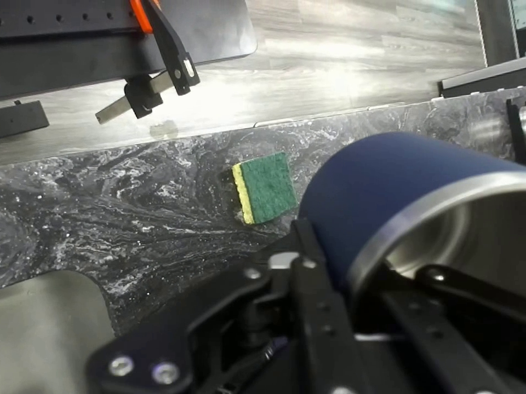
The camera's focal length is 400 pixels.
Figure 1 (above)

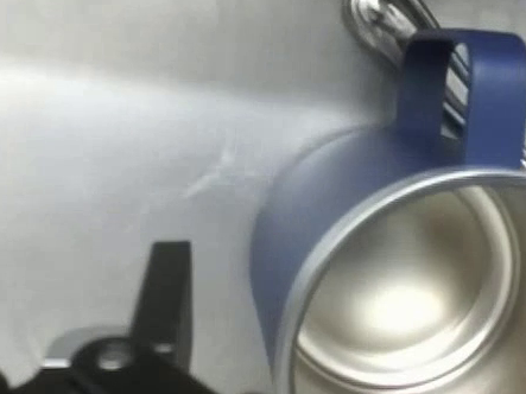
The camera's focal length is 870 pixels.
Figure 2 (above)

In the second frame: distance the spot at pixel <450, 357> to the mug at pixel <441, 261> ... 1.2 inches
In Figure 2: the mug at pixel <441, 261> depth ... 11.1 inches
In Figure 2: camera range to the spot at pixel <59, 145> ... 10.5 inches
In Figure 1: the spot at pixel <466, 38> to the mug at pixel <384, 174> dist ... 193.4 inches
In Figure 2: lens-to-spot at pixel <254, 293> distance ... 10.1 inches
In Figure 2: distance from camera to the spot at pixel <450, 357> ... 11.1 inches
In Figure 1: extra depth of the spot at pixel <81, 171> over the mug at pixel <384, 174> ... 7.6 inches
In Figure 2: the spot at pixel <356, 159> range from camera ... 9.4 inches
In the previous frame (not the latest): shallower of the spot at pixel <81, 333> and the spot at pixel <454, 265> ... the spot at pixel <454, 265>
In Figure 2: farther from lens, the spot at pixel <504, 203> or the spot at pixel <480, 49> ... the spot at pixel <504, 203>
